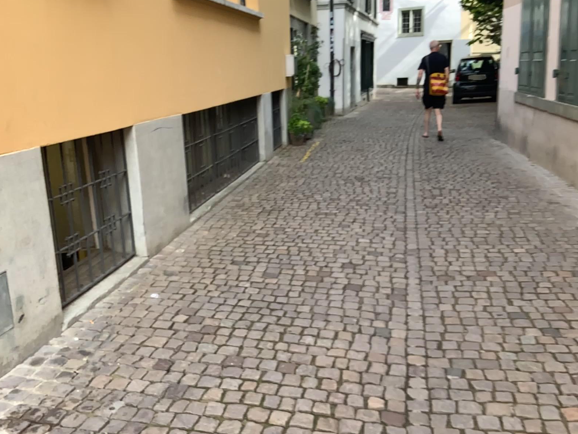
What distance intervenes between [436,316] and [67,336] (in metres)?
2.09

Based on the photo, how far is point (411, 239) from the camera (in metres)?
4.90

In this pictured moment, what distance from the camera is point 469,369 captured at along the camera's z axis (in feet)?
9.48

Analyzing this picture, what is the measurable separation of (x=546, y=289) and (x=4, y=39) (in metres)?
3.41

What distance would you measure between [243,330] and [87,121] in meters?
1.58

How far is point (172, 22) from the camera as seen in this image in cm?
486

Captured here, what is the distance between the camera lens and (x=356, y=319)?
3461 mm

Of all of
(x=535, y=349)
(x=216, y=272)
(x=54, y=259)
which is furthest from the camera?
(x=216, y=272)

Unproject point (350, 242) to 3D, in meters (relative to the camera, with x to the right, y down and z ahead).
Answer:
(0.51, 0.21, 4.88)

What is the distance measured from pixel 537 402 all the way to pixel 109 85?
3.06m

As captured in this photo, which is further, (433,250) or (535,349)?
(433,250)

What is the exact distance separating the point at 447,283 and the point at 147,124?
247cm

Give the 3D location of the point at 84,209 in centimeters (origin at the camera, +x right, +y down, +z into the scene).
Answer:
(-130, -5, 372)

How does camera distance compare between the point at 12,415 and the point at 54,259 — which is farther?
the point at 54,259

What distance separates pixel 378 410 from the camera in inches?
102

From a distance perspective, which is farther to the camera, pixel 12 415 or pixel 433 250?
pixel 433 250

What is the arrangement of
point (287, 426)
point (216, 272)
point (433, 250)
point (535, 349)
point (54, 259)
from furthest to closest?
1. point (433, 250)
2. point (216, 272)
3. point (54, 259)
4. point (535, 349)
5. point (287, 426)

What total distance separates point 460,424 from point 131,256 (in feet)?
9.13

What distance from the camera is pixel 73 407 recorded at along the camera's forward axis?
257cm

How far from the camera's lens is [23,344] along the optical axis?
116 inches

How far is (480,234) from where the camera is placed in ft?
16.3

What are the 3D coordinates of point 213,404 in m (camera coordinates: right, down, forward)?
(-0.33, 0.83, 2.61)

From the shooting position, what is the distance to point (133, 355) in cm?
303
